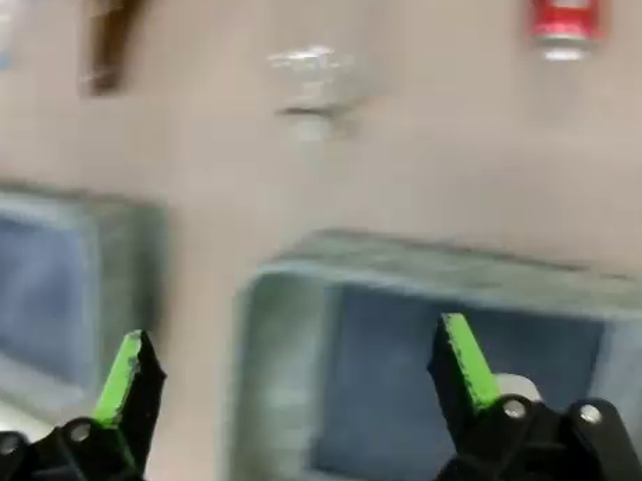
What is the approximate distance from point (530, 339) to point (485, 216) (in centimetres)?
9.4

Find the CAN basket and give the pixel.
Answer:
(446, 262)

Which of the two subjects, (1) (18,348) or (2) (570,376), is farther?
(1) (18,348)

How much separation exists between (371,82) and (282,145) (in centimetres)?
8.3

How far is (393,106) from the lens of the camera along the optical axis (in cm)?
35.7

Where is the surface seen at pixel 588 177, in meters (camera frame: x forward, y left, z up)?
(0.324, -0.191, 0.043)

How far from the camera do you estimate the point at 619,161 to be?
0.32 metres

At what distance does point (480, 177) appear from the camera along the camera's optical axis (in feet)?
1.13

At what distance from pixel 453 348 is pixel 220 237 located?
302 millimetres

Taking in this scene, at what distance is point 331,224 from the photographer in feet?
1.24

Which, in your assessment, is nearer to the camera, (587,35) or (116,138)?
(587,35)

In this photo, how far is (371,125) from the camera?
363mm

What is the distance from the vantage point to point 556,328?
1.080 feet

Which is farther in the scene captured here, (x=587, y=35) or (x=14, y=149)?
(x=14, y=149)

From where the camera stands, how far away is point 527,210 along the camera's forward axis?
0.34 metres

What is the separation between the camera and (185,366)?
42.0 centimetres

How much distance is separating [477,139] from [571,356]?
0.558 ft

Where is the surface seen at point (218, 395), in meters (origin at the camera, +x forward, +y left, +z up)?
(0.414, 0.086, -0.134)
